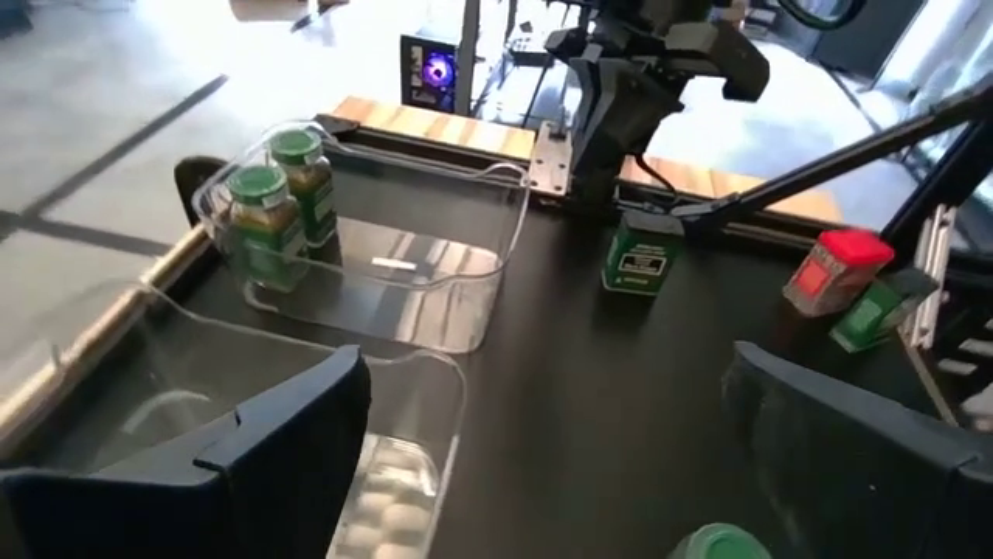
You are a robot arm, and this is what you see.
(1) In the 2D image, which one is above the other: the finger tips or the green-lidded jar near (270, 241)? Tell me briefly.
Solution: In the 2D image, the green-lidded jar near (270, 241) is above the finger tips.
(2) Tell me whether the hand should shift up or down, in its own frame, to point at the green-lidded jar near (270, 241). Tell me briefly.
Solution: The gripper should go down.
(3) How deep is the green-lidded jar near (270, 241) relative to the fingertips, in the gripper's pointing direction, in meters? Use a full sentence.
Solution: The gripper's remaining advance to be level with the green-lidded jar near (270, 241) is 0.309 meters.
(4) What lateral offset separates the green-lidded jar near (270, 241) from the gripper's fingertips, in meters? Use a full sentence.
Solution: The horizontal offset in the image from the tool tip to the green-lidded jar near (270, 241) is 0.204 meters to the left.
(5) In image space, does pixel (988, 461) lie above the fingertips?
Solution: No.
